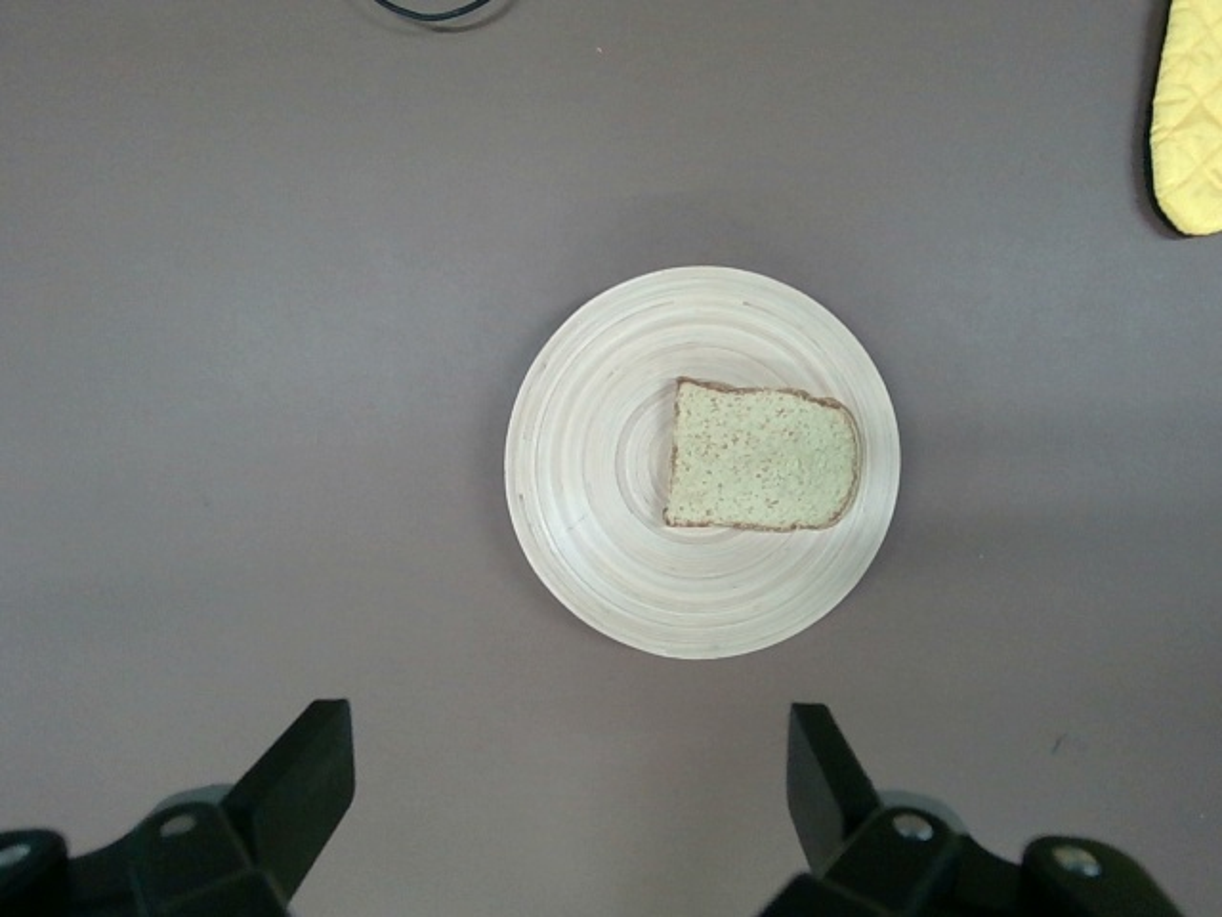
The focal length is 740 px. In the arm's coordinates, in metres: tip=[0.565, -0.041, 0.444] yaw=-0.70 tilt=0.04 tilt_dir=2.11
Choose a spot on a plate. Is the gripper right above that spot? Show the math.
Plate: at (684, 593)
Where the gripper would land: (624, 502)
Offset right in the image: about 0.047 m
Offset up in the image: about -0.074 m
Image right, in the arm's axes = (cos(yaw), sin(yaw)) = (cos(-0.70), sin(-0.70)) = (0.765, -0.644)
Image up, in the arm's axes = (-sin(yaw), cos(yaw)) = (0.644, 0.765)
Move = offset right * image right + offset up * image up = 0.047 * (0.765, -0.644) + (-0.074) * (0.644, 0.765) = (-0.012, -0.087) m
Target = tip + move = (0.565, -0.041) + (-0.012, -0.087) = (0.553, -0.128) m
Distance to move = sqrt((-0.012)^2 + (-0.087)^2) = 0.088 m
Lined up (within 0.02 m)? 0.088 >= 0.02, so no
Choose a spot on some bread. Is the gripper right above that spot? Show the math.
Bread: at (766, 459)
Where the gripper would land: (624, 502)
Offset right in the image: about 0.110 m
Offset up in the image: about 0.034 m
Image right, in the arm's axes = (cos(yaw), sin(yaw)) = (cos(-0.70), sin(-0.70)) = (0.765, -0.644)
Image up, in the arm's axes = (-sin(yaw), cos(yaw)) = (0.644, 0.765)
Move = offset right * image right + offset up * image up = 0.110 * (0.765, -0.644) + 0.034 * (0.644, 0.765) = (0.106, -0.045) m
Target = tip + move = (0.565, -0.041) + (0.106, -0.045) = (0.671, -0.086) m
Distance to move = sqrt(0.106^2 + (-0.045)^2) = 0.115 m
Lined up (within 0.02 m)? 0.115 >= 0.02, so no
